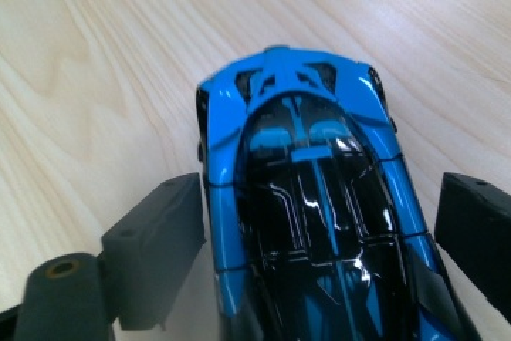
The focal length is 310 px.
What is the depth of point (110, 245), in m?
0.061
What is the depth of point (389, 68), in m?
0.145
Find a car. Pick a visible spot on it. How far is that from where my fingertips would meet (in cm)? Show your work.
Where the fingertips would meet: pixel (316, 194), depth ≈ 11.2 cm
Car: pixel (331, 273), depth ≈ 7.0 cm
Forward = object depth − fingertip depth = 7.0 − 11.2 = -4.2 cm
Right of the fingertips ≈ 0.0 cm
Down from the fingertips ≈ 1.5 cm
Straight-line distance = √(forward² + right² + down²) = √((-4.2)² + 0.0² + 1.5²) = 4.5 cm
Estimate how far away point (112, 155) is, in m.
0.123
